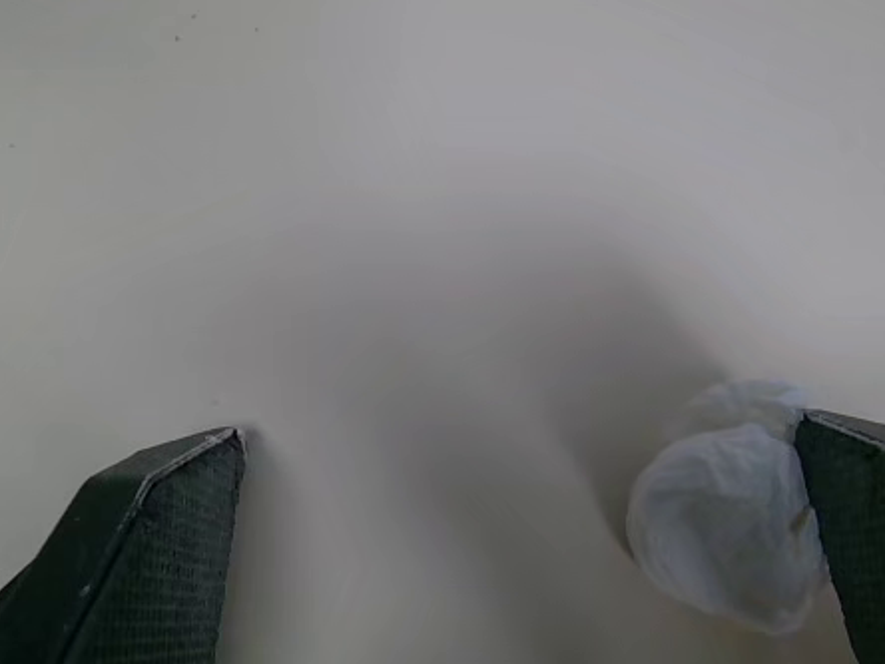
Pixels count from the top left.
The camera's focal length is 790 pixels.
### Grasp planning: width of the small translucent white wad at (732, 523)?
I'd estimate 23 millimetres.

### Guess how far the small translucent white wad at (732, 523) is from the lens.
100 millimetres or so.

